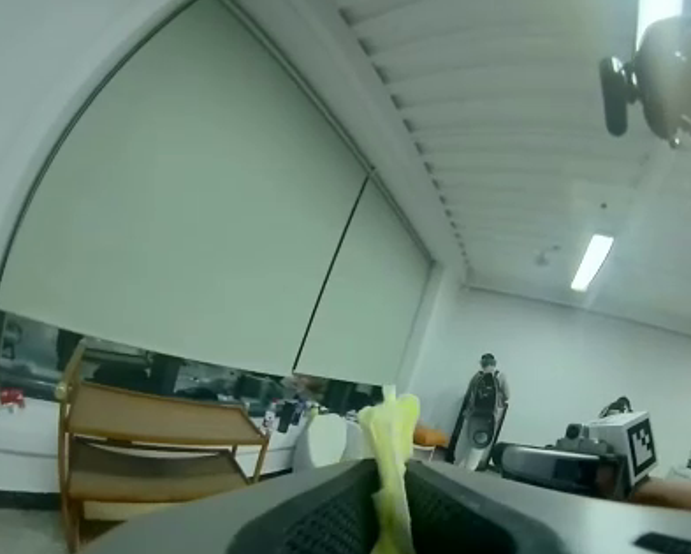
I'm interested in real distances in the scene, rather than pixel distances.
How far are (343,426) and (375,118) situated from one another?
7.597ft

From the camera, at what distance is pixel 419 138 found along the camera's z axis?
7.297 feet

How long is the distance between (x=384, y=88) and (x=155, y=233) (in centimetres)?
177.4

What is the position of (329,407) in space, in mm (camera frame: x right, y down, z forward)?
(-186, 1284, 2445)

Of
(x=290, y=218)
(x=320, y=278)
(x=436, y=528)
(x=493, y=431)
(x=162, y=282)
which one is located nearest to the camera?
(x=436, y=528)

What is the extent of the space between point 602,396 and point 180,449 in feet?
14.97

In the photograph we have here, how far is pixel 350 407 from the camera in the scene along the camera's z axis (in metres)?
2.57

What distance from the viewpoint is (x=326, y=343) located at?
2127 mm

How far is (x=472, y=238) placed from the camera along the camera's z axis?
10.622 ft

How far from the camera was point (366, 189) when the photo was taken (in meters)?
2.35

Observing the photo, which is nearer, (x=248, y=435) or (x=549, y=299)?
(x=248, y=435)

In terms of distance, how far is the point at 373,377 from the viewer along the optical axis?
9.050 feet

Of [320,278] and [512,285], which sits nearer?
[320,278]

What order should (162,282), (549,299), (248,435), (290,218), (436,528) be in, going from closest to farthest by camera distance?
(436,528)
(248,435)
(162,282)
(290,218)
(549,299)

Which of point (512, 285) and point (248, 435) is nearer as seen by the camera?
point (248, 435)

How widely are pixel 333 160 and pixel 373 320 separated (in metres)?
1.51

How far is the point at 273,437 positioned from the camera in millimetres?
1531

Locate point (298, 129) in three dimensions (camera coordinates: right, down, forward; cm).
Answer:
(-32.4, -97.4, 171.8)

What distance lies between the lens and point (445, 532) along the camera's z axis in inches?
2.35

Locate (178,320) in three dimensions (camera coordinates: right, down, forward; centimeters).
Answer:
(-85.0, 19.0, 125.6)

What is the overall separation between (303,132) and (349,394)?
2.32 meters

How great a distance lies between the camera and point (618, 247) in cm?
195.4

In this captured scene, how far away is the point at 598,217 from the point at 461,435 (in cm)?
281.3
